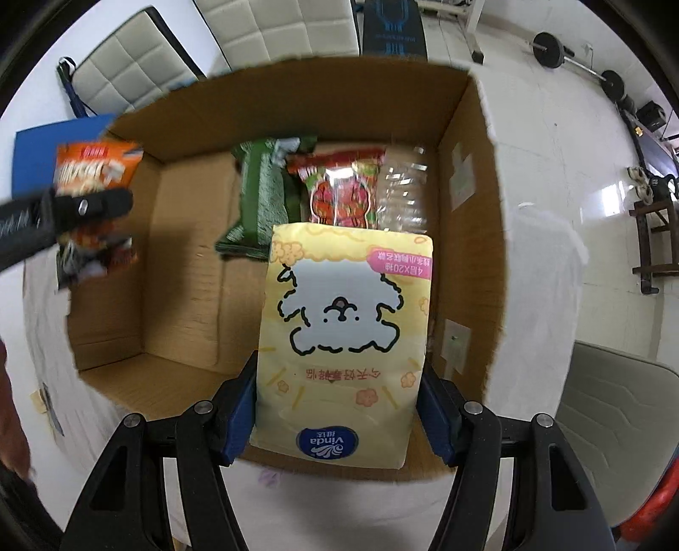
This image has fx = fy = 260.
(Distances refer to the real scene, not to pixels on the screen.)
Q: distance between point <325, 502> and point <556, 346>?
~32.7cm

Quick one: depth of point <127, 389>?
~16.4cm

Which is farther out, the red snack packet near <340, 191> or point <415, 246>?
the red snack packet near <340, 191>

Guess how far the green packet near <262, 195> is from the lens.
~19.4cm

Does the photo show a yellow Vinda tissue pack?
yes

